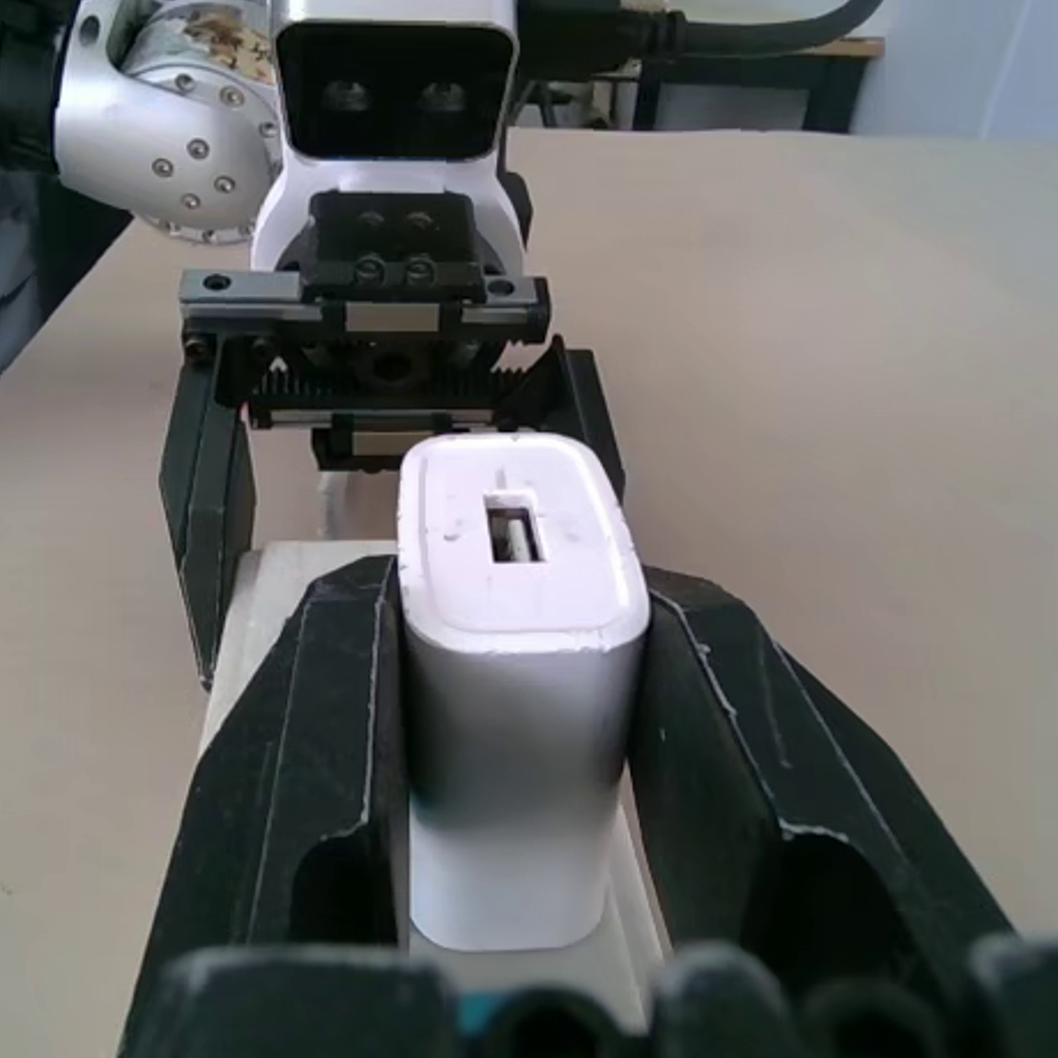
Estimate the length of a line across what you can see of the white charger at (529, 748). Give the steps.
Physical size ≈ 5.7 cm
Endpoints: (518, 432), (536, 947)
Apparent size = sqrt((536 - 518)^2 + (947 - 432)^2) = 515 px
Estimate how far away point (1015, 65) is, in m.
0.943
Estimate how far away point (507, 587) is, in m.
0.083
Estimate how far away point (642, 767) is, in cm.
8.3
